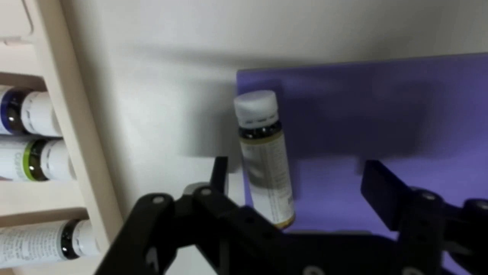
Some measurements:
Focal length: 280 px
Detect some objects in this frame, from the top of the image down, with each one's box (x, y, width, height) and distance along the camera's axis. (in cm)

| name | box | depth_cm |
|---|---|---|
| white tray | [0, 0, 122, 275] | 12.1 |
| purple mat | [237, 55, 251, 182] | 16.6 |
| small bottle with white cap | [0, 85, 62, 52] | 13.2 |
| small bottle with white cap | [234, 90, 61, 138] | 13.9 |
| small bottle with white cap | [0, 136, 76, 45] | 14.0 |
| small bottle with white cap | [0, 220, 100, 49] | 16.2 |

